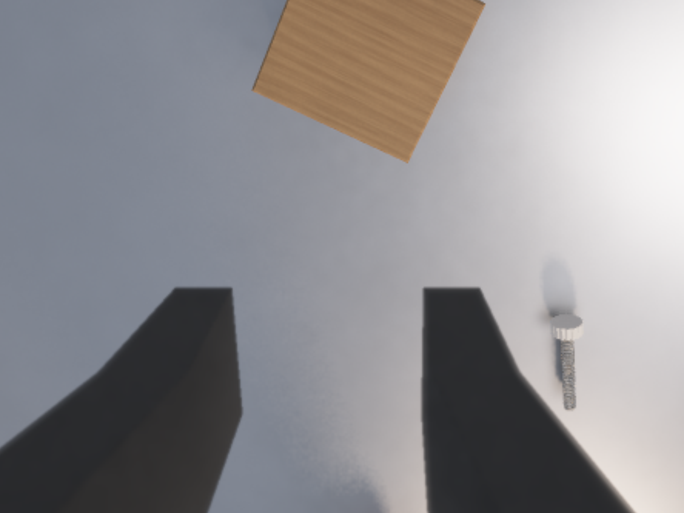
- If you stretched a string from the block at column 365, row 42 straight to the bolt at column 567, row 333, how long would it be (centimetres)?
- Approx. 13.2 cm
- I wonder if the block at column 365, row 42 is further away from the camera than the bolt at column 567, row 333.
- No
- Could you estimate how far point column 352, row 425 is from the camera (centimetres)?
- Approx. 29.0 cm
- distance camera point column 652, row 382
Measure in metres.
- Approx. 0.266 m
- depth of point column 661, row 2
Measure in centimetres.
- Approx. 21.2 cm
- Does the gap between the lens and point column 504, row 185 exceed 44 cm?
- No
